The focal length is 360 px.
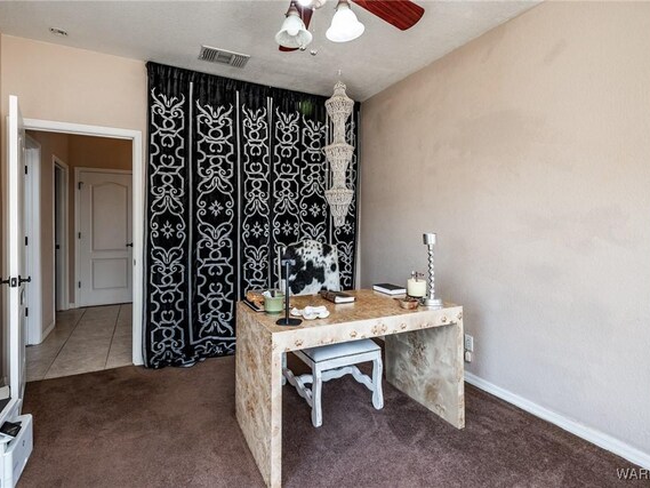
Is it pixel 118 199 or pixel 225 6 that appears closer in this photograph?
pixel 225 6

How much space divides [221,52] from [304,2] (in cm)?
158

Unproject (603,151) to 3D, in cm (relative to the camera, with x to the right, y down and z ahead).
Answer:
(150, -50, 198)

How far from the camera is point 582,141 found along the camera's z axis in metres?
2.07

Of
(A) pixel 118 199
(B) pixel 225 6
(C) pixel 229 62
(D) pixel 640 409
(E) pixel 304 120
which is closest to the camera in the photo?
(D) pixel 640 409

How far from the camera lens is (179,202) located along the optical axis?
311 cm

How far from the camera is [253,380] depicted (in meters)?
1.83

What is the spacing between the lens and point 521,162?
93.4 inches

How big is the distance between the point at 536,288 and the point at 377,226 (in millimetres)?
1710

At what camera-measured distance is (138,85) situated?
120 inches

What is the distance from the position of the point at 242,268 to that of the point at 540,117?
2616 millimetres

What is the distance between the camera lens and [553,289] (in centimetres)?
221

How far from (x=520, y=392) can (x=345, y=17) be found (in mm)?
2457

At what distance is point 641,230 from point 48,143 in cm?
532

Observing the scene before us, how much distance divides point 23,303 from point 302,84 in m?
2.88

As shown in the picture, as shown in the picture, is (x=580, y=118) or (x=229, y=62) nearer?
(x=580, y=118)

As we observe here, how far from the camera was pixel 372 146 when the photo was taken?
150 inches

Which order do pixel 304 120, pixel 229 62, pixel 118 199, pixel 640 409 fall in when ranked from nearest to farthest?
pixel 640 409
pixel 229 62
pixel 304 120
pixel 118 199

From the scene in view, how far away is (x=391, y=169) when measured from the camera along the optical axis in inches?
140

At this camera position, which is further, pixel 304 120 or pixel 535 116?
pixel 304 120

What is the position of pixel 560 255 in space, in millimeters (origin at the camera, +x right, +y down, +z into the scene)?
(1391, 68, 2171)

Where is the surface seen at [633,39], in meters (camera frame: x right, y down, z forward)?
(1.56, -1.03, 1.86)

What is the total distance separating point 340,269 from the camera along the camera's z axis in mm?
3913
